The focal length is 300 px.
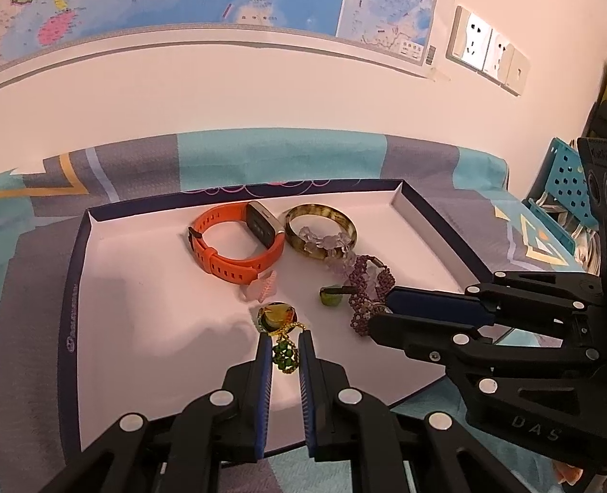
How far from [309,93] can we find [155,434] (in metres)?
0.324

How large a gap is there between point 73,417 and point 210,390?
7.5 centimetres

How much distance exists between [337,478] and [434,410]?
0.074m

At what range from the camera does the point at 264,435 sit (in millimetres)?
69

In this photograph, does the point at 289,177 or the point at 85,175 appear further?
the point at 289,177

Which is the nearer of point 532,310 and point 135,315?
point 532,310

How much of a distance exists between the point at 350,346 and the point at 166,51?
28.5 centimetres

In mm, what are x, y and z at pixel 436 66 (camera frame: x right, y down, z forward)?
(187, -250, 321)

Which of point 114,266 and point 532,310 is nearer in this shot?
point 532,310

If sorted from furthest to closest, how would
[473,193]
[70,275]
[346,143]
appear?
[473,193], [346,143], [70,275]

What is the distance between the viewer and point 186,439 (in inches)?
2.21

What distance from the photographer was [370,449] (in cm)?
5.7

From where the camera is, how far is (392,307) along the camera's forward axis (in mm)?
154

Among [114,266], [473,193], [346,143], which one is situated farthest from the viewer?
[473,193]

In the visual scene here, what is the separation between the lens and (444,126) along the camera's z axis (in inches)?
15.82

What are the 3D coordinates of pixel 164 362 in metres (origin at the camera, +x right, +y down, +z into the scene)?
(-0.077, 0.064, 0.140)

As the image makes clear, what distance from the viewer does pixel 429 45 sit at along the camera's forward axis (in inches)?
11.61

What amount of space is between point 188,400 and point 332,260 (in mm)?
136

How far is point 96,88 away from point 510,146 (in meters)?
0.723

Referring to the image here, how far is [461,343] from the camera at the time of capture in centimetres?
10.1

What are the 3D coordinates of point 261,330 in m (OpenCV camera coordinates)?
(-0.025, 0.050, 0.169)

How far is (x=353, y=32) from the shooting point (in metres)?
0.258

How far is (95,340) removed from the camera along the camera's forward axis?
13.7cm
